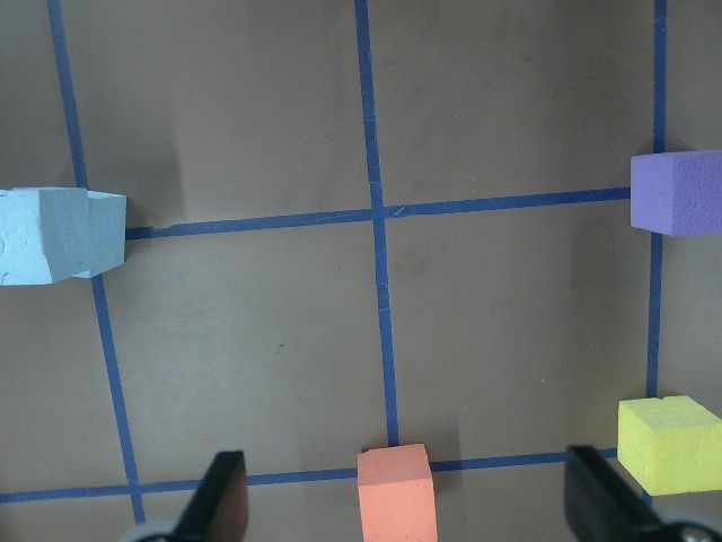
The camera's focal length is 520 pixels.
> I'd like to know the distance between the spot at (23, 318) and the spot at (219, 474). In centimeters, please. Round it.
about 42 centimeters
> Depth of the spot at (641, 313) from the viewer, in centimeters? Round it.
about 46 centimeters
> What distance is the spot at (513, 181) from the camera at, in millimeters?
about 438 millimeters
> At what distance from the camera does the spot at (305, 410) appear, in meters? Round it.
about 0.48 meters
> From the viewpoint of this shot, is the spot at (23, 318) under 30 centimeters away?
no
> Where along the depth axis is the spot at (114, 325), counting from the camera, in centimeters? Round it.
about 46 centimeters
